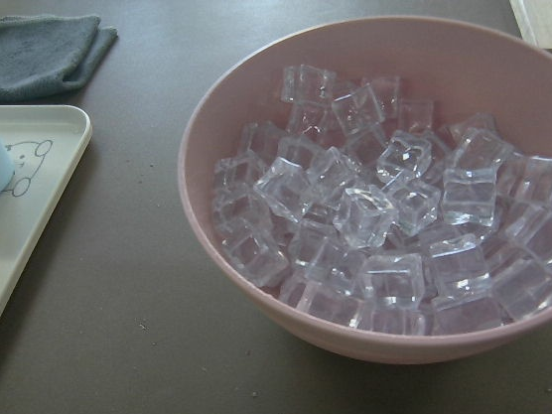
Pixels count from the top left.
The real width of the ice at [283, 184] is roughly 28 mm.
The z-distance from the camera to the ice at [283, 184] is 233 mm.
